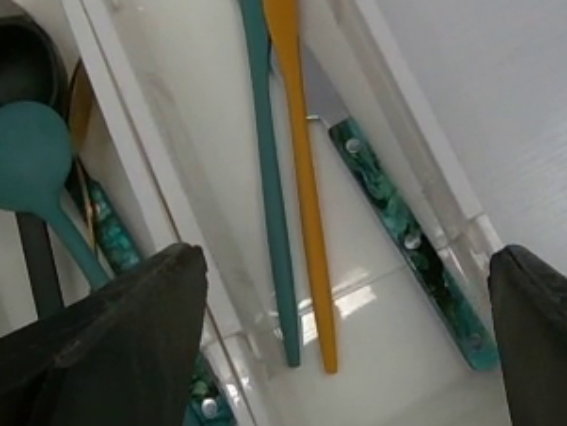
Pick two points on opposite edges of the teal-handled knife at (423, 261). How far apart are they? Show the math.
True size: about 14.5 cm
Edges: (303, 69), (491, 369)
Apparent size = sqrt((491 - 303)^2 + (369 - 69)^2) = 354 px
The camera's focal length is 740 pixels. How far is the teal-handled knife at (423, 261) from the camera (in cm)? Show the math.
Distance = focal length * true size / apparent size = 740 * 14.5 / 354 = 30.3 cm
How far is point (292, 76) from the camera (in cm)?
31.0
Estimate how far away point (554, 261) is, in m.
0.302
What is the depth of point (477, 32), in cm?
32.6
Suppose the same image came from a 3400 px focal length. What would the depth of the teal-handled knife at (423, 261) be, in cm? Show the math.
Distance = focal length * true size / apparent size = 3400 * 14.5 / 354 = 139.3 cm
